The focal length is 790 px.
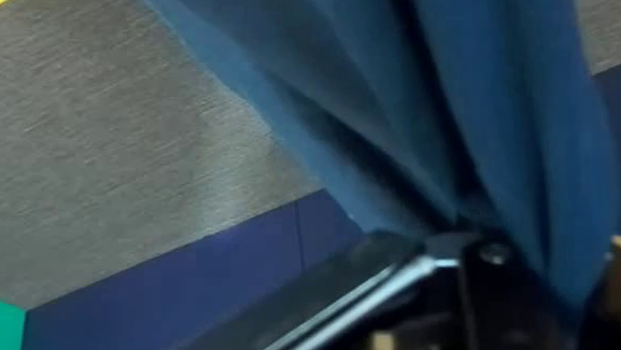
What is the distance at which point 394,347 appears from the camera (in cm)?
11.8

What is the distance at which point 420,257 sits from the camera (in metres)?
0.13

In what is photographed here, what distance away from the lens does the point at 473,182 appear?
0.14 meters

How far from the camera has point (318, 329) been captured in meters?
0.11

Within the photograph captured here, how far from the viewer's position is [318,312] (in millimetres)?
112
